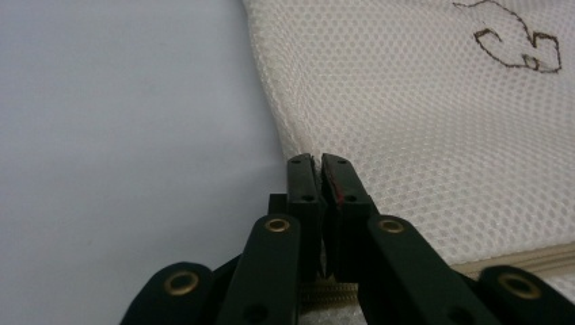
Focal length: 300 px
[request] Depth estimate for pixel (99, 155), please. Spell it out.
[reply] Thirteen centimetres
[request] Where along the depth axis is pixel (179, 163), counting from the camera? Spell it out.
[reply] Fourteen centimetres
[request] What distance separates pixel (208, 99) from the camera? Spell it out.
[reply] Fifteen centimetres
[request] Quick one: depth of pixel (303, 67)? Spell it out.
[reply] Sixteen centimetres
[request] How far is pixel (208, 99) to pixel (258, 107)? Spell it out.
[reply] Three centimetres
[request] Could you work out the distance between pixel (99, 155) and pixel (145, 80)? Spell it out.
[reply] Four centimetres
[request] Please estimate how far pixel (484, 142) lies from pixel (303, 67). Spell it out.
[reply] Ten centimetres
